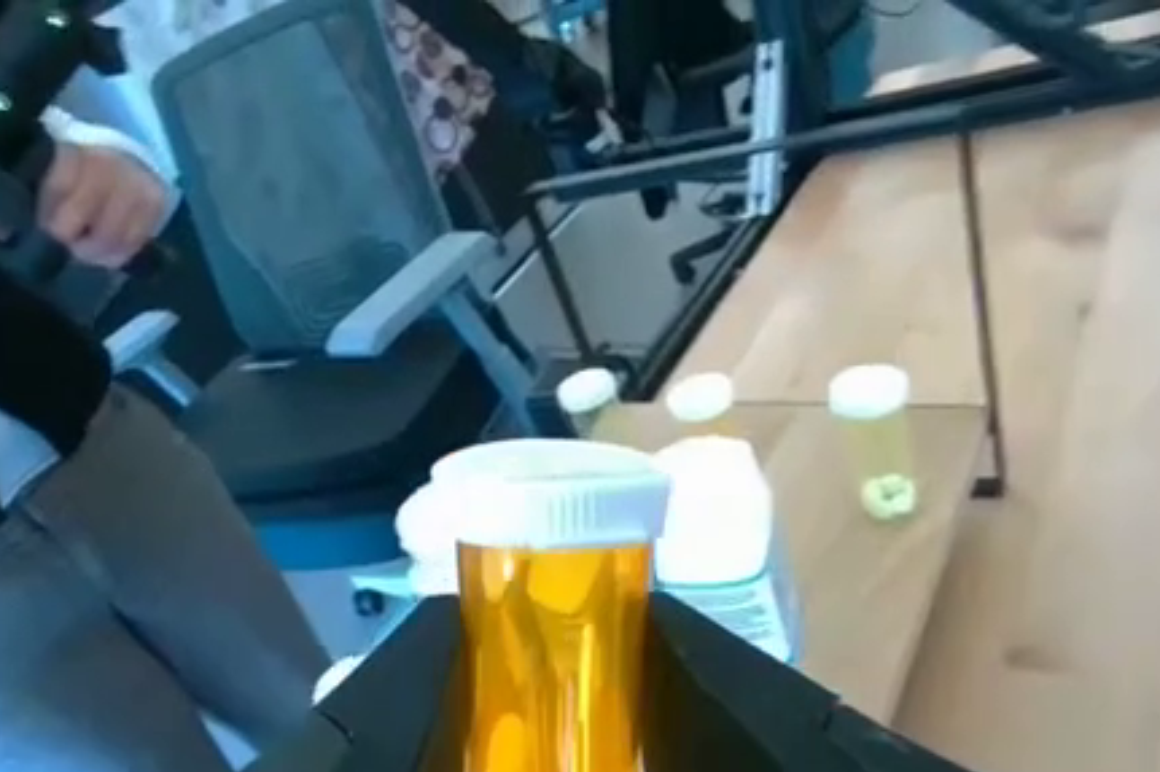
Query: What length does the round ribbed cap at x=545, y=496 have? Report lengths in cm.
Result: 2.4 centimetres
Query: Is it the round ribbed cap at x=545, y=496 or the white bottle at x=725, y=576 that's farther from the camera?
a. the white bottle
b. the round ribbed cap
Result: a.
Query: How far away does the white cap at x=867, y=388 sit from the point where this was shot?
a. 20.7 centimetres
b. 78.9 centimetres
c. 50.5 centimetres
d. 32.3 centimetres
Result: d.
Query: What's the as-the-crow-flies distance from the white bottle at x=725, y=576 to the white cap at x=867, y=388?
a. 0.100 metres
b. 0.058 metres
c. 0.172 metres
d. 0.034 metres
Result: a.
